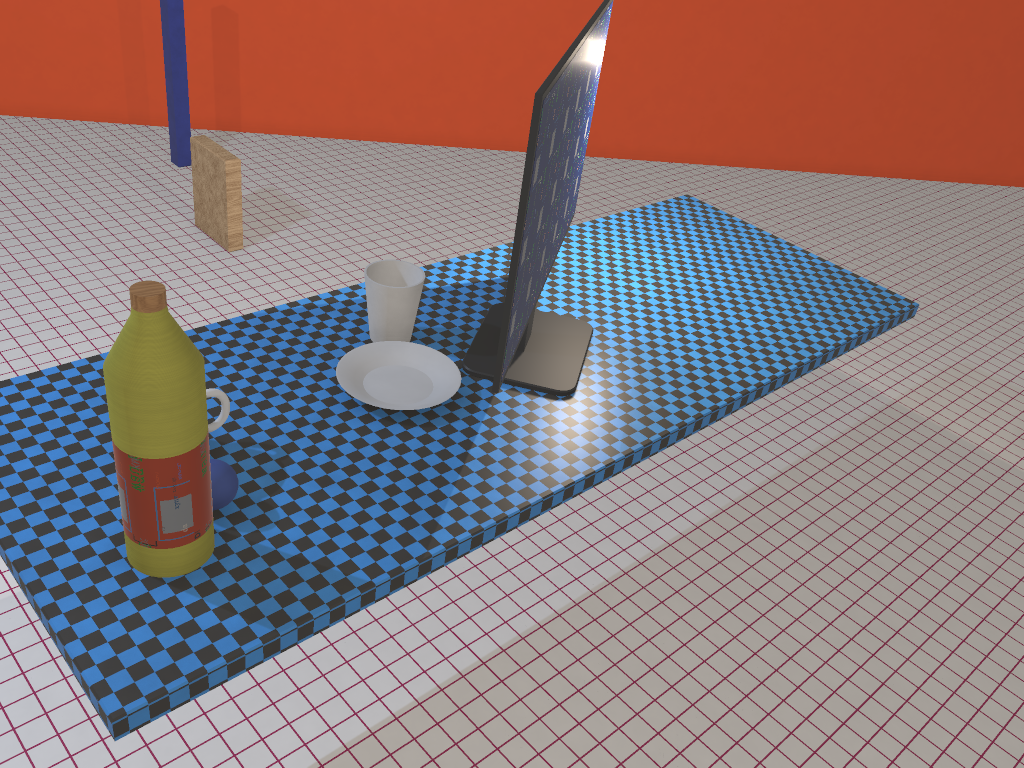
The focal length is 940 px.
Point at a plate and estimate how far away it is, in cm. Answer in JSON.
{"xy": [398, 375], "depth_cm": 131.6}
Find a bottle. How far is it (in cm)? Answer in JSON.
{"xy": [160, 438], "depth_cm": 86.4}
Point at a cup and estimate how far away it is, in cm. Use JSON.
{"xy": [392, 302], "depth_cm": 132.8}
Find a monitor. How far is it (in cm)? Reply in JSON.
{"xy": [544, 231], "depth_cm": 121.6}
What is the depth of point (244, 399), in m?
1.229
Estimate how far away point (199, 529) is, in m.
0.952
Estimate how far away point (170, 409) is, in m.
0.852
